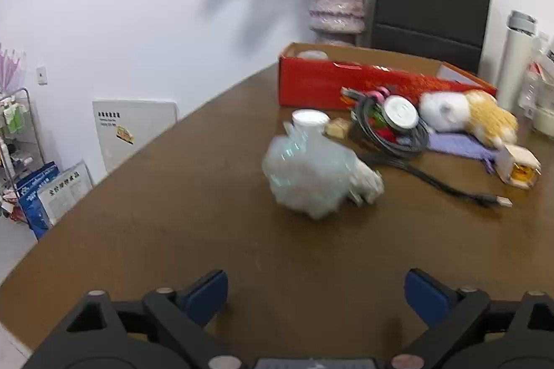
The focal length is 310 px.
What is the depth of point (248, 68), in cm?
80.8
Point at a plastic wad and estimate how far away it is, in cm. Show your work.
Position in the image: (309, 178)
Opposite edges: (306, 213), (337, 143)
Apparent size = √((337 − 306)² + (213 − 143)²) = 77 px
Real size ≈ 5.1 cm
Depth = focal length × real size ÷ apparent size = 310 × 5.1 ÷ 77 = 20.5 cm
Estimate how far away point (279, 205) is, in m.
0.229
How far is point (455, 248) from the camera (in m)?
0.204
